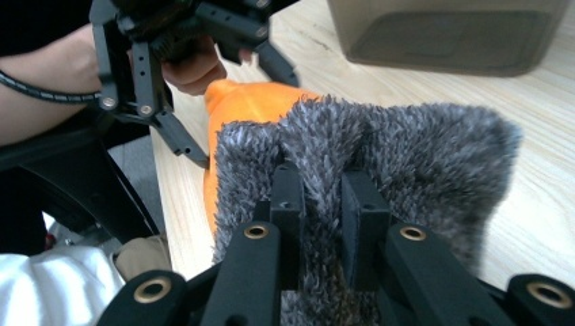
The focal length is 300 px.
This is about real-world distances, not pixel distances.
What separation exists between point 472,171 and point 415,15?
0.235 meters

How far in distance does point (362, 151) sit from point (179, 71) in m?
0.172

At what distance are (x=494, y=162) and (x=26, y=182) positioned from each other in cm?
153.8

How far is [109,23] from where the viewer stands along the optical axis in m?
0.178

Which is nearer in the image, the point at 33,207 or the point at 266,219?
the point at 266,219

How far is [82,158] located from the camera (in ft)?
1.314

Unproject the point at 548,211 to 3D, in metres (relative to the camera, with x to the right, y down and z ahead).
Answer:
(0.164, 0.030, 0.184)

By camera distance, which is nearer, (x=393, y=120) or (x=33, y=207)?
(x=393, y=120)

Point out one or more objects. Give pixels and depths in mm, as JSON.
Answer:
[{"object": "orange plush toy", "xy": [247, 103], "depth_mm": 129}, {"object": "grey fuzzy cloth", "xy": [408, 155], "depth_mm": 91}, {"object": "lidded white container", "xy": [449, 33], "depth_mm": 264}]

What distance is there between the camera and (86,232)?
1321 millimetres

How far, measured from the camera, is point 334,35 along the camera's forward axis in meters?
0.416

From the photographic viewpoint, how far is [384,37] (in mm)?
303

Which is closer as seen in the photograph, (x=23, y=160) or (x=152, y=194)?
(x=23, y=160)

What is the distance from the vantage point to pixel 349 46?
1.118 feet

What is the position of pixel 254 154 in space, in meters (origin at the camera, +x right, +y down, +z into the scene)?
(-0.010, -0.003, 0.089)

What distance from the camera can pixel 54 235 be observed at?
4.456 feet

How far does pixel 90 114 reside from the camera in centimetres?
36.2

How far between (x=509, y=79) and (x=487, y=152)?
0.784ft
